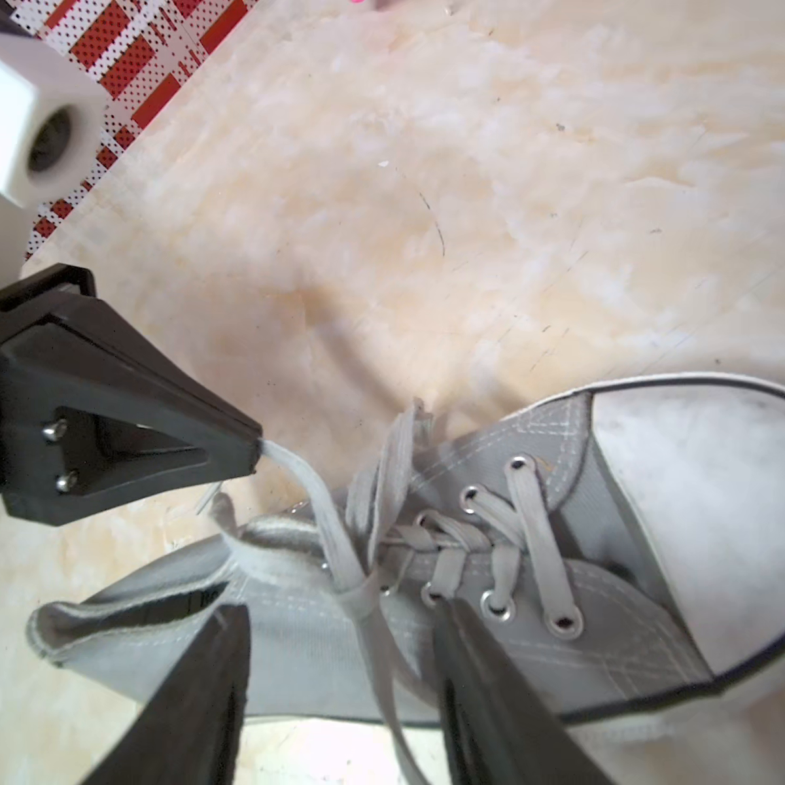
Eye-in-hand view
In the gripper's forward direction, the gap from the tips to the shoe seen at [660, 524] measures 2.5cm.
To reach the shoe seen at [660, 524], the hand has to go right.
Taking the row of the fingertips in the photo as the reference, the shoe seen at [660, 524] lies above it.
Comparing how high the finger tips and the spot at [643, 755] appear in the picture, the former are higher.
